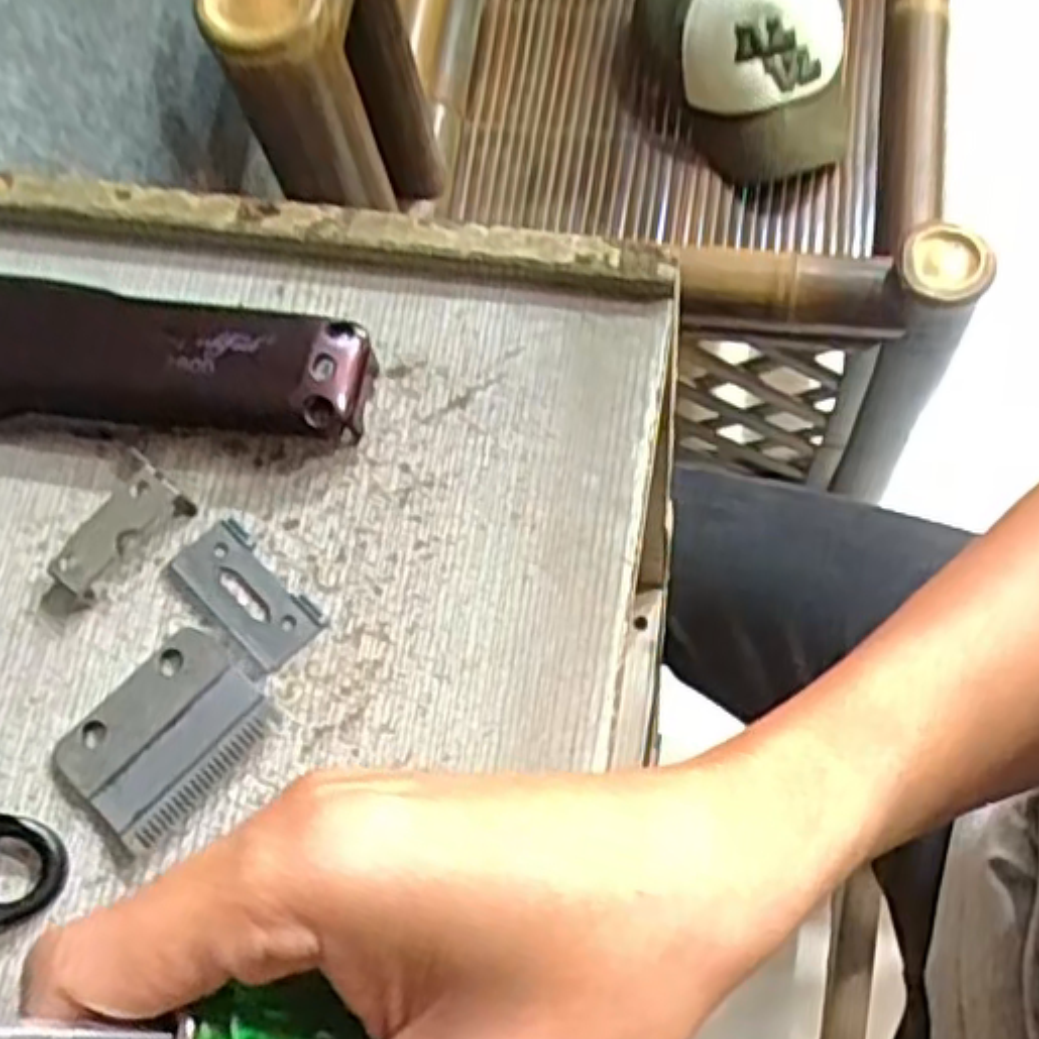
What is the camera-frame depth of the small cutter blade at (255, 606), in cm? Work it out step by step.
Opposite edges: (191, 541), (296, 655)
Actual span across the view ≈ 3.9 cm
Span in pixels = sqrt((296 - 191)^2 + (655 - 541)^2) = 155 px
Focal length ≈ 1140 px
Distance = focal length * actual span / span in pixels = 1140 * 3.9 / 155 = 28.7 cm
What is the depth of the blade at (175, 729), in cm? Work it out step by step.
Opposite edges: (87, 815), (246, 667)
Actual span across the view ≈ 5.3 cm
Span in pixels = sqrt((246 - 87)^2 + (815 - 667)^2) = 217 px
Distance = focal length * actual span / span in pixels = 1140 * 5.3 / 217 = 27.8 cm
